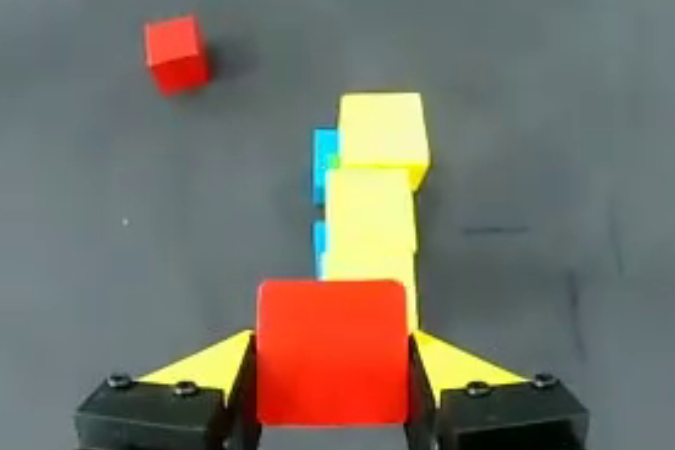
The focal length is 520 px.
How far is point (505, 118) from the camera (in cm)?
29.6
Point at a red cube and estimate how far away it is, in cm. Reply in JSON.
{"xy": [174, 45], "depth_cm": 27.5}
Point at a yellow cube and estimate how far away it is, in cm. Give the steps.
Position in the image: (380, 121)
Endpoints: (341, 141), (426, 141)
Size in pixels = 426 − 341 = 85 px
True size ≈ 3.1 cm
Distance from the camera = focal length × true size ÷ size in pixels = 520 × 3.1 ÷ 85 = 19.0 cm
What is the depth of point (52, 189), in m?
0.26
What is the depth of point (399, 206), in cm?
17.5
